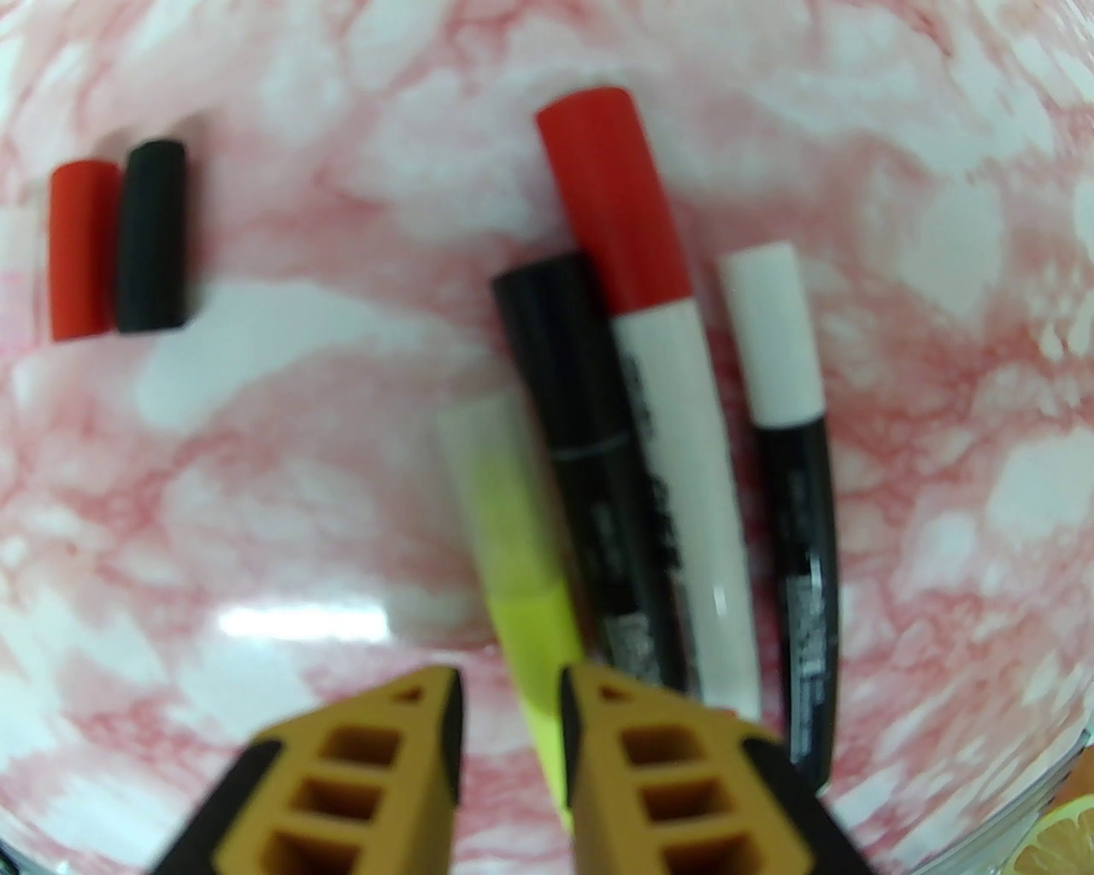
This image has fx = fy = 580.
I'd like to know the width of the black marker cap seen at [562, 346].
16 millimetres.
